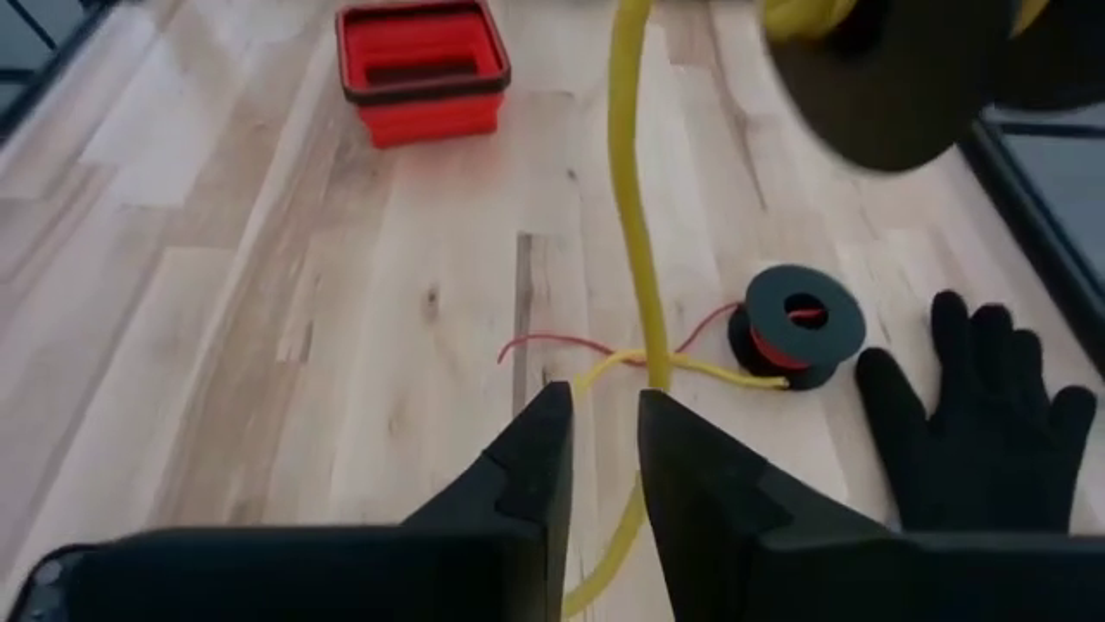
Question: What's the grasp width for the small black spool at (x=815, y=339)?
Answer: I'd estimate 0.060m.

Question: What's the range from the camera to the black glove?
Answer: Close to 0.288m.

